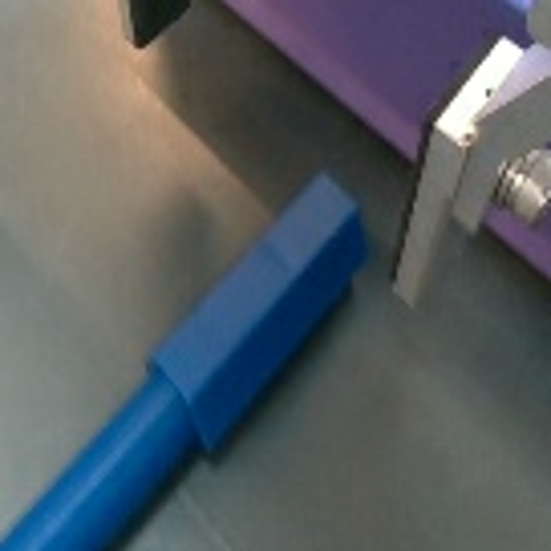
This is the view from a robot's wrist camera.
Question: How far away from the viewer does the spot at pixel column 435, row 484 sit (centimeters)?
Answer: about 14.6 centimeters

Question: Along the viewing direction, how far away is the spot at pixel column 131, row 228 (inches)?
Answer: about 6.8 inches

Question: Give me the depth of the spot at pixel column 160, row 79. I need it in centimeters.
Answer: about 19.7 centimeters

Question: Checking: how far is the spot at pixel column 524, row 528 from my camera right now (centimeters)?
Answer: about 14.3 centimeters

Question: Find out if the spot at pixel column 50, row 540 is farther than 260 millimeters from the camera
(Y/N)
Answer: N

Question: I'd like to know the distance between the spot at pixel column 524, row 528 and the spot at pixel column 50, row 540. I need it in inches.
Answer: about 4.0 inches

